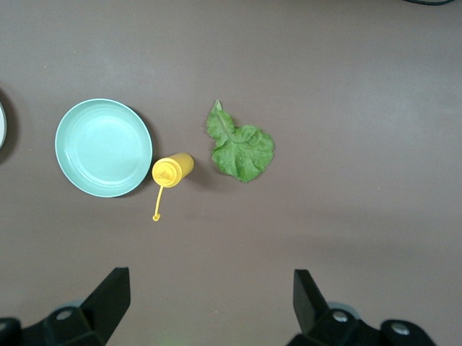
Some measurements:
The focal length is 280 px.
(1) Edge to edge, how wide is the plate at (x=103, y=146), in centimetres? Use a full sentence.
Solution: The plate at (x=103, y=146) measures 19.9 centimetres across.
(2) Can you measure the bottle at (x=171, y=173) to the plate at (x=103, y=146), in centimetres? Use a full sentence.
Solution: The vector from the bottle at (x=171, y=173) to the plate at (x=103, y=146) has a length of 23.3 centimetres.
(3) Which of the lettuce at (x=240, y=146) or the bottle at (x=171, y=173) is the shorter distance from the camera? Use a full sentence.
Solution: Looking at the lettuce at (x=240, y=146) and the bottle at (x=171, y=173), what sits nearer the lens is the bottle.
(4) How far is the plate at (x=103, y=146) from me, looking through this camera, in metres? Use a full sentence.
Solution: The range from the camera to the plate at (x=103, y=146) is 0.576 metres.
